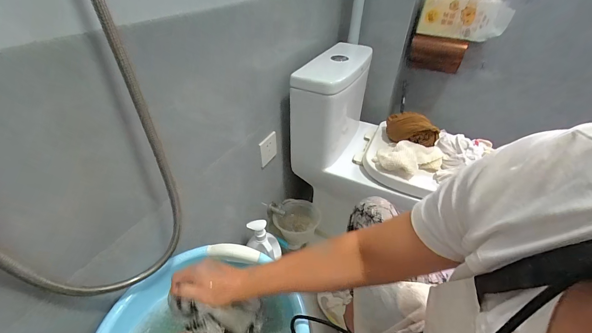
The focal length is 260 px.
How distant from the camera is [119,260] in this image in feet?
1.44

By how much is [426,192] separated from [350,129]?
1.386ft

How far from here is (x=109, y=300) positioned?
0.46 m

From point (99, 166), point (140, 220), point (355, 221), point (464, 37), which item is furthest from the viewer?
point (464, 37)

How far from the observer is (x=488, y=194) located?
22.3 cm

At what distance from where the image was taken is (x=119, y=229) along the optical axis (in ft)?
1.42

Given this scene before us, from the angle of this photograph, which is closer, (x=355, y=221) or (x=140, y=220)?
(x=140, y=220)

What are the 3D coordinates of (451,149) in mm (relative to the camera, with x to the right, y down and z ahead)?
(466, -50, 765)

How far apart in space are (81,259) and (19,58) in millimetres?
290

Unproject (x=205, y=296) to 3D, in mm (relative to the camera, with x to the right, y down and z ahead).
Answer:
(-137, 197, 387)

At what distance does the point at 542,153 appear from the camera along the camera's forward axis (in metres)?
0.20

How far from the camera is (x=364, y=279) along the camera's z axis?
366 mm

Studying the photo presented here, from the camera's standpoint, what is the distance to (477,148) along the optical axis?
744 mm

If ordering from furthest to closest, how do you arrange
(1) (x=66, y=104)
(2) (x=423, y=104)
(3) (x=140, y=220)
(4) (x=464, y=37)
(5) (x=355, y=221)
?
(2) (x=423, y=104), (4) (x=464, y=37), (5) (x=355, y=221), (3) (x=140, y=220), (1) (x=66, y=104)

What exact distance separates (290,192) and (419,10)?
36.04 inches

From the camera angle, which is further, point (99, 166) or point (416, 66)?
point (416, 66)

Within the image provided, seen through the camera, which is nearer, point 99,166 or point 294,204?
point 99,166

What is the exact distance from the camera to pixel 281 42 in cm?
91.0

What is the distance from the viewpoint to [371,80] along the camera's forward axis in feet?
3.79

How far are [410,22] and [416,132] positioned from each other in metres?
0.53

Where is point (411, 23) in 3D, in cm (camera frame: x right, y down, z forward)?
(46.3, -57.2, 102.4)

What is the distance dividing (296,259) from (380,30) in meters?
0.98

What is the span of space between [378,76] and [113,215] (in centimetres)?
111.5
